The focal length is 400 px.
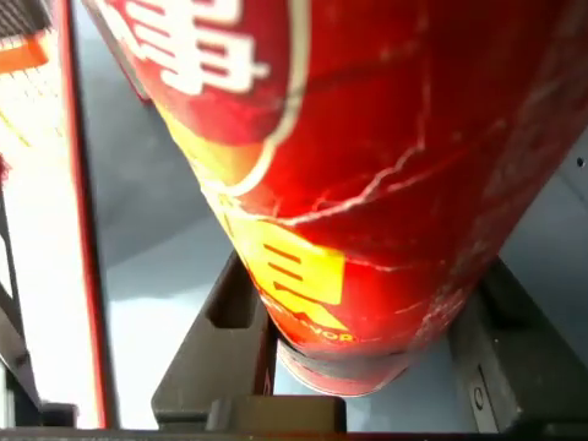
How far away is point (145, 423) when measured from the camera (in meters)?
0.204

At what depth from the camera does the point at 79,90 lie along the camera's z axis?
330 millimetres

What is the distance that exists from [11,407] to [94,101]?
258mm

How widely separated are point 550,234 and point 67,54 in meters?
0.396

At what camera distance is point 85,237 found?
10.36 inches

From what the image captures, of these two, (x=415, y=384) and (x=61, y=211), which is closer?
(x=415, y=384)

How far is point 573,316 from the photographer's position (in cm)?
20.9

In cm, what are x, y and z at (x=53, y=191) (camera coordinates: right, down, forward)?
(-16.2, -1.9, 28.5)

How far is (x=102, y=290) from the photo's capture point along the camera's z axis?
24.5cm

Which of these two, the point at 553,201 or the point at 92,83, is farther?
the point at 92,83

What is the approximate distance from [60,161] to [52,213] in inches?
1.66

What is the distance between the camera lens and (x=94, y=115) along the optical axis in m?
0.313

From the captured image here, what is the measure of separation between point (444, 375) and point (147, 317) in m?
0.166

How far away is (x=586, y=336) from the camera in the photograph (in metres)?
0.203

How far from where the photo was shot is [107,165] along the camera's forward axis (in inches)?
11.40

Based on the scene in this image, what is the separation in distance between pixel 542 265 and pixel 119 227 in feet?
0.856

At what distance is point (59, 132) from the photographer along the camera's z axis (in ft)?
1.014

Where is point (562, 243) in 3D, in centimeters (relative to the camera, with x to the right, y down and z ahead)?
(16.3, 1.4, 22.7)

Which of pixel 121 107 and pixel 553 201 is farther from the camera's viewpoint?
pixel 121 107

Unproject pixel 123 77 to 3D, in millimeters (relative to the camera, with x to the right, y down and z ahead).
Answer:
(-135, -114, 330)
